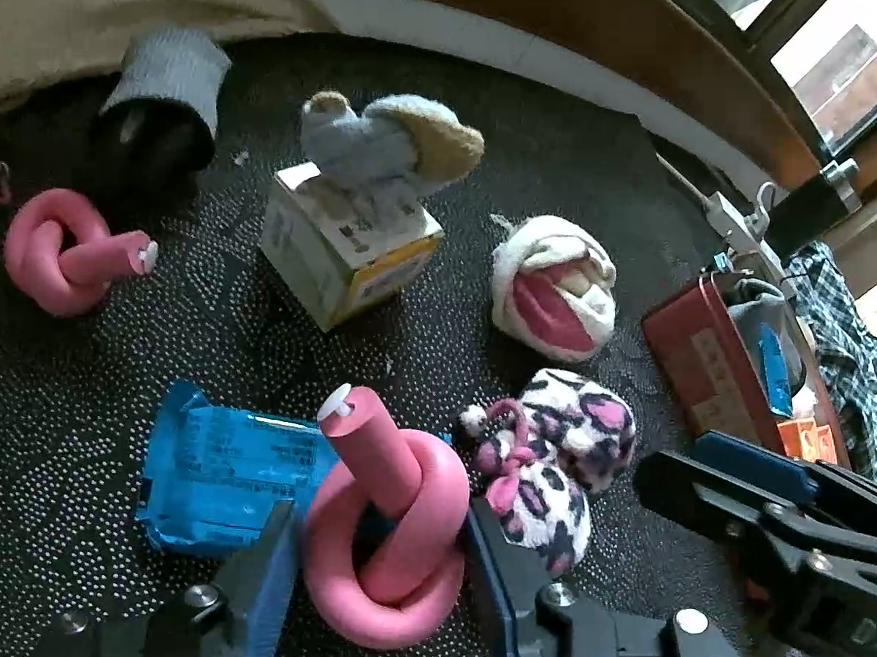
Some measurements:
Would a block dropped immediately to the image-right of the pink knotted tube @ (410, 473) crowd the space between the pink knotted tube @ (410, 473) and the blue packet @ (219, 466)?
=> no
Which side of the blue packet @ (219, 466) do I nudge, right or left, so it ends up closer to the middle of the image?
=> left
